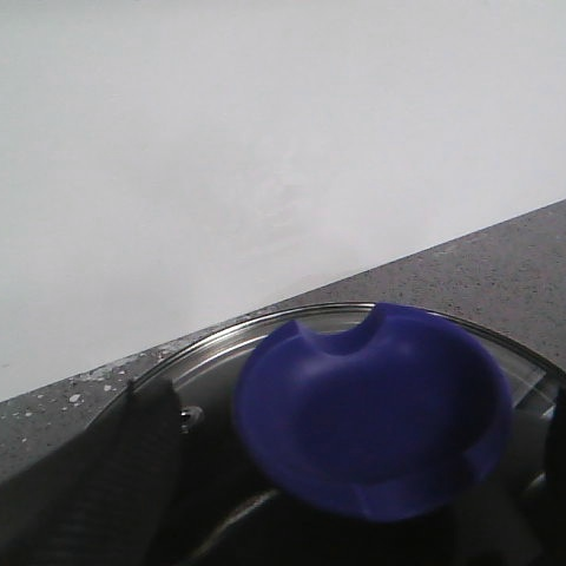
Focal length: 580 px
<question>Planning a pinch grasp on the blue lid knob: how wide is it?
a. 2.3 inches
b. 1.1 inches
c. 3.4 inches
d. 1.6 inches</question>
<answer>a.</answer>
<question>Can you tell how far the blue lid knob is from the camera?
a. 11.1 inches
b. 5.3 inches</question>
<answer>b.</answer>
